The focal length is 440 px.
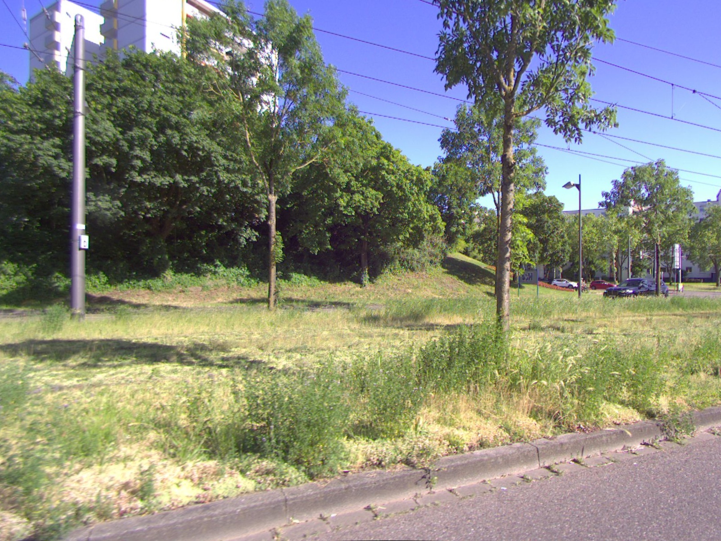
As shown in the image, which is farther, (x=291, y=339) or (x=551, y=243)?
(x=551, y=243)

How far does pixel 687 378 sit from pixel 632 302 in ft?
43.9

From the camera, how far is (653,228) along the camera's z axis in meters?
22.2

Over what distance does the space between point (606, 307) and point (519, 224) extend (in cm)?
1371

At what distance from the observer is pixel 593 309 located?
51.3 feet

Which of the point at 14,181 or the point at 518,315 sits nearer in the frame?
the point at 518,315

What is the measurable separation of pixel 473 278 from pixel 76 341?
31.2 metres

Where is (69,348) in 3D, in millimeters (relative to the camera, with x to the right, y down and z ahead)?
(-4786, 1236, 7676)

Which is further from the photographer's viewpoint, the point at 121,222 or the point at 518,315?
the point at 121,222

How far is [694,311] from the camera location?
52.0 ft

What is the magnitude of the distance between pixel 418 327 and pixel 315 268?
20894 millimetres

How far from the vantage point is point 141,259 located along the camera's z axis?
87.7 ft

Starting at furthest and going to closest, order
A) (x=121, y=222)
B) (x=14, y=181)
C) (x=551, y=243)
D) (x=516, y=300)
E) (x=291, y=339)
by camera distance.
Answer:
(x=551, y=243) → (x=121, y=222) → (x=14, y=181) → (x=516, y=300) → (x=291, y=339)

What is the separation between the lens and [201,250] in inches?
1132

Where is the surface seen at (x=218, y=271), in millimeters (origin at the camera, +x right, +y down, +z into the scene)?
(-8527, 50, 27548)

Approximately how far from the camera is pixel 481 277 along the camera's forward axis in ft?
122

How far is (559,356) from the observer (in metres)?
4.13

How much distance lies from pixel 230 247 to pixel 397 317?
2120 cm

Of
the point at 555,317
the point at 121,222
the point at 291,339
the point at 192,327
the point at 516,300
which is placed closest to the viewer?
the point at 291,339

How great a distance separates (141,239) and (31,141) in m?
6.21

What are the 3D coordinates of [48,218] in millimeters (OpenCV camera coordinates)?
(-18960, -3023, 28552)

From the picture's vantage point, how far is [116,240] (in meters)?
26.5

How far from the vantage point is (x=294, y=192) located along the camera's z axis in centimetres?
3105
